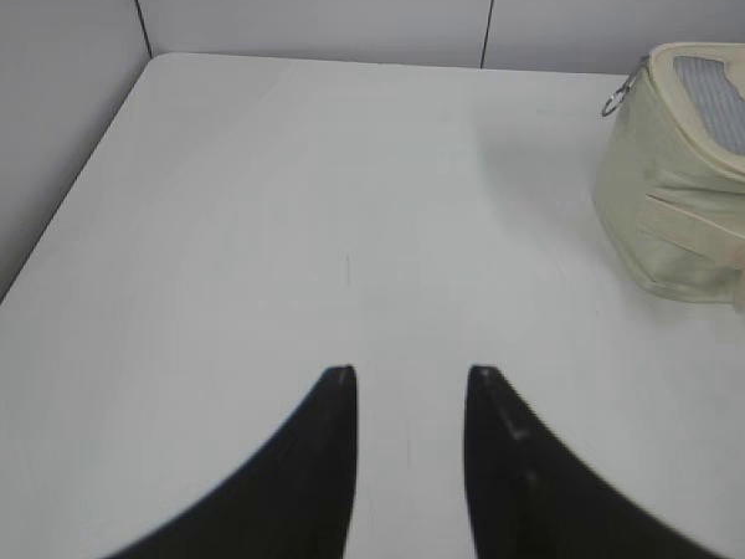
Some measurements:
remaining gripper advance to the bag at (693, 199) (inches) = 12.3
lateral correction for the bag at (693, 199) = right
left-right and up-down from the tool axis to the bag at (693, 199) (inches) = 7.9 to the right, then 2.0 down
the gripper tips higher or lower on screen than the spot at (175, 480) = higher
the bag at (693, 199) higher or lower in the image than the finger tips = higher
